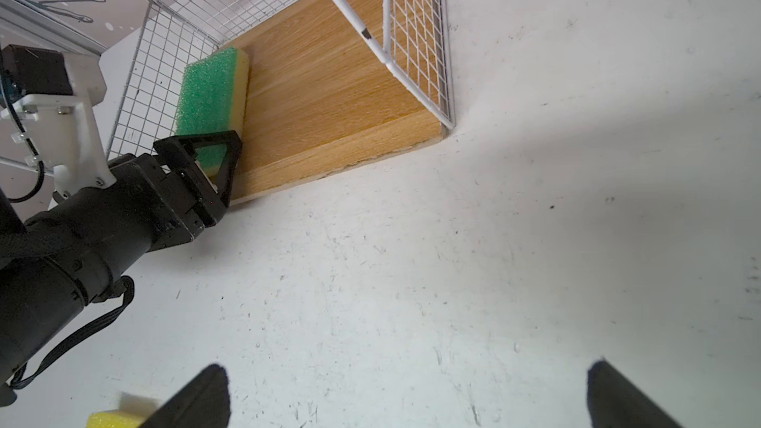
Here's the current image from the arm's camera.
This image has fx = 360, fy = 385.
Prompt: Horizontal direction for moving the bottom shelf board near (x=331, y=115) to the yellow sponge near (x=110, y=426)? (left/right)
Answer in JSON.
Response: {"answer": "left"}

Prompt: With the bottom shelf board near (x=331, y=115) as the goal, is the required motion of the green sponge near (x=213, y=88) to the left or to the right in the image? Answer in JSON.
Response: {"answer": "right"}

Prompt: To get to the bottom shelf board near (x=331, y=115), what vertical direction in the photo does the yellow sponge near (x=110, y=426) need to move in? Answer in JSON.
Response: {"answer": "up"}

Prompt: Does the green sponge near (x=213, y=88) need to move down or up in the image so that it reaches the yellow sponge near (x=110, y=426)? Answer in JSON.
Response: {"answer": "down"}

